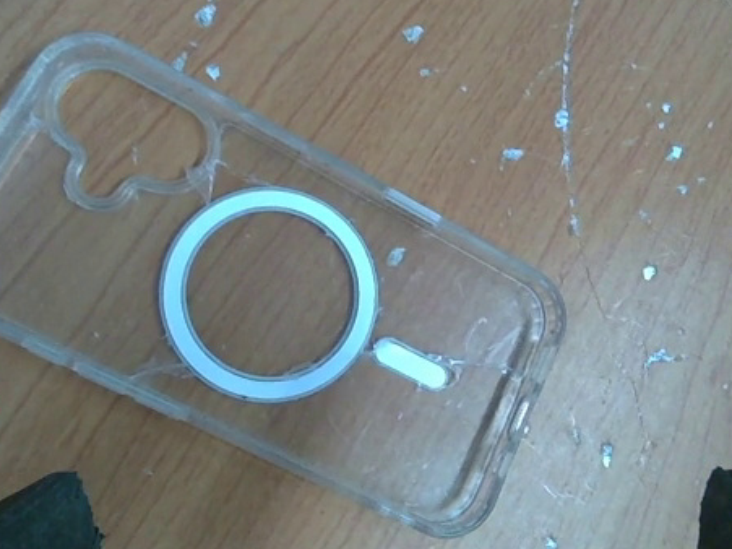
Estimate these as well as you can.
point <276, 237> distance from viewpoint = 17.1 cm.
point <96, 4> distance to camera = 17.2 cm.
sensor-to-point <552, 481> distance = 17.6 cm.
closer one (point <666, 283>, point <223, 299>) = Point <223, 299>.
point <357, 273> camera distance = 17.3 cm.
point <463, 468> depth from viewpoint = 17.2 cm.
